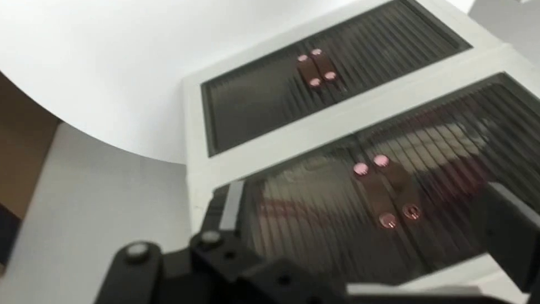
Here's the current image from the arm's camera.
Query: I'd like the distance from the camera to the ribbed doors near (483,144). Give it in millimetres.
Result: 430
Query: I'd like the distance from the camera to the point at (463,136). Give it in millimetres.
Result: 448
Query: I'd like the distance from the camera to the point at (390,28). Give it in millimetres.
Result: 640
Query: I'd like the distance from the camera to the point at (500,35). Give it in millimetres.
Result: 990
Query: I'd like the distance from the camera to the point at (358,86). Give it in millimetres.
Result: 574
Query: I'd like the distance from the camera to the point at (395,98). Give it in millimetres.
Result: 524
